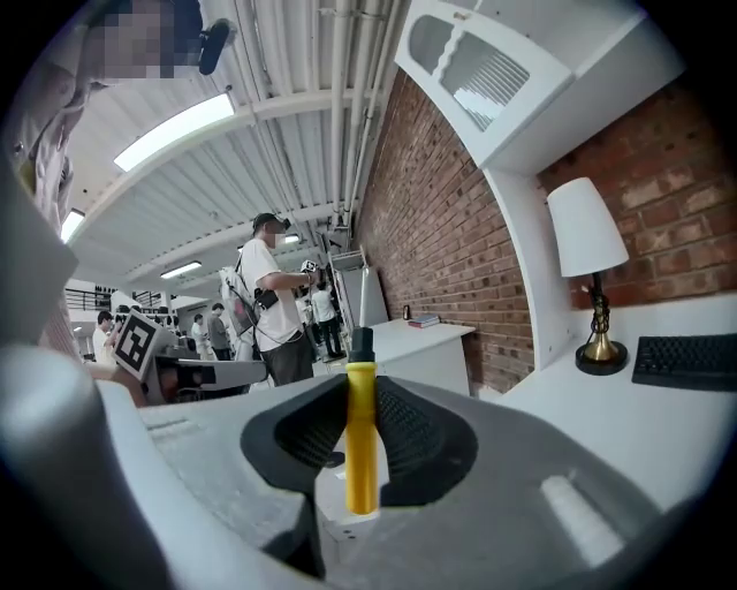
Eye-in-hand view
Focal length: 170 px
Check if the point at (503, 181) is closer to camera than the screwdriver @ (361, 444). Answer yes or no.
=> no
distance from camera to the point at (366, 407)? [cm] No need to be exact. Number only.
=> 10
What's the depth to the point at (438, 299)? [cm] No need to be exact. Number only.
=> 121
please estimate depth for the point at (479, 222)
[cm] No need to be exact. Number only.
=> 70
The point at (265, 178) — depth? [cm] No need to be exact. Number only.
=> 191
